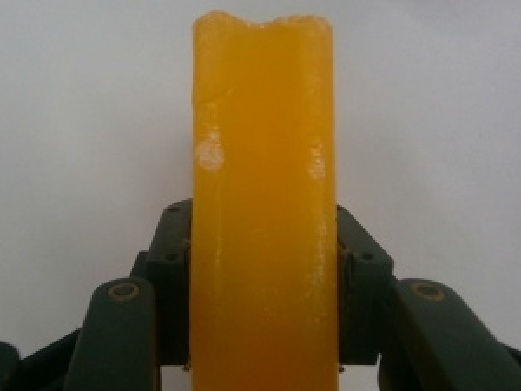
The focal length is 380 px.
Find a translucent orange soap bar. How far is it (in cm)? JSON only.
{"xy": [263, 268], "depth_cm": 7.5}
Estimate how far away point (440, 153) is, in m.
0.161
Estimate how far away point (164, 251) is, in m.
0.081
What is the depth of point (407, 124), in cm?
16.3
